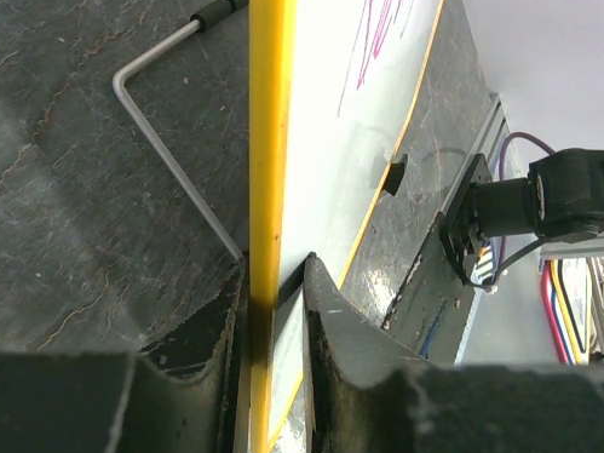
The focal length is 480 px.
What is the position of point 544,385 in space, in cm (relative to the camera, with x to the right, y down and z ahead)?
(1.7, 1.1, 3.4)

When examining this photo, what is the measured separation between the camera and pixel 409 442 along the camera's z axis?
0.113ft

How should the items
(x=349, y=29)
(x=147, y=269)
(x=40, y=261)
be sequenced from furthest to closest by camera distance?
1. (x=147, y=269)
2. (x=40, y=261)
3. (x=349, y=29)

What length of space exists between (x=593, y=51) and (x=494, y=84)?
0.137m

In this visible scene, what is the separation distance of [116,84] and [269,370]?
5.42 inches

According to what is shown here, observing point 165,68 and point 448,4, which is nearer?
point 165,68

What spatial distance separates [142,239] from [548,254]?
82.8cm

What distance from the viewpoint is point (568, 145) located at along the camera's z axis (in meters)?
0.768

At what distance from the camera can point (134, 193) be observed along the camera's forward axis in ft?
0.659

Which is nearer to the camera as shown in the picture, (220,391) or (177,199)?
(220,391)

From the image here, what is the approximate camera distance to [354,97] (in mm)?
134

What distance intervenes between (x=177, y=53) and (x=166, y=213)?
3.18 inches

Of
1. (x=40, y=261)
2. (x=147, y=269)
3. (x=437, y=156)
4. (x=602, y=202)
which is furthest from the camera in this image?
(x=437, y=156)

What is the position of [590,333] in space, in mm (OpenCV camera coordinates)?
(632, 235, 1067)

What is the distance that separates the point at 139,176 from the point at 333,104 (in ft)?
0.393

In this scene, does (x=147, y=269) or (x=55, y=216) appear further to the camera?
(x=147, y=269)

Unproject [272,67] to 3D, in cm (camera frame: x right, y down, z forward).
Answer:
(-0.5, -2.5, 7.2)

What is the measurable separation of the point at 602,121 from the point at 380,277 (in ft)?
1.850

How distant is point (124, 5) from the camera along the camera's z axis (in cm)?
20.6

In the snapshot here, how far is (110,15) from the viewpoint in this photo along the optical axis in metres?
0.199

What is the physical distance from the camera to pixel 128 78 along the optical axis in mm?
204

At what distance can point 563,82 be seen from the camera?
71.0 centimetres

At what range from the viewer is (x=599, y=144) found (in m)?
0.746
